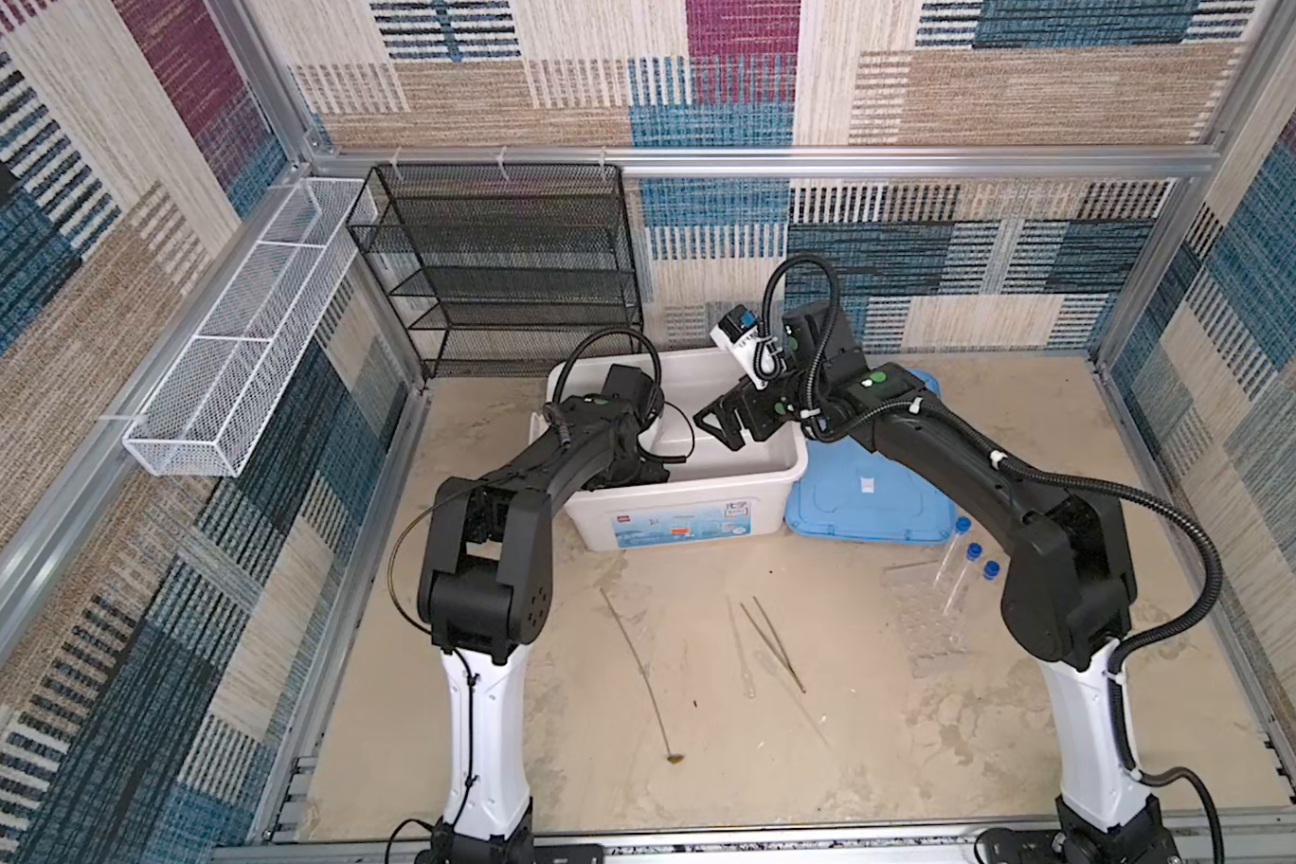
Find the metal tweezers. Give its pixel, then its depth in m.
(783, 657), 0.901 m
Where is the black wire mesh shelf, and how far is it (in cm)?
(477, 261), 110.9 cm
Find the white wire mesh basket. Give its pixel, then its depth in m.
(211, 418), 0.711 m
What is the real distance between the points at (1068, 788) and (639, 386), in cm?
61.0
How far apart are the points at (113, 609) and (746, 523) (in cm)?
66.4
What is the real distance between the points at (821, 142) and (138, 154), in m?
0.762
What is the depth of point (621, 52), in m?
0.875
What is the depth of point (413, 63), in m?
0.876
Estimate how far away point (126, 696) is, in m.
0.666
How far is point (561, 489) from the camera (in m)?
0.663
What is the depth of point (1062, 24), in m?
0.867
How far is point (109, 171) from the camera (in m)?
0.659
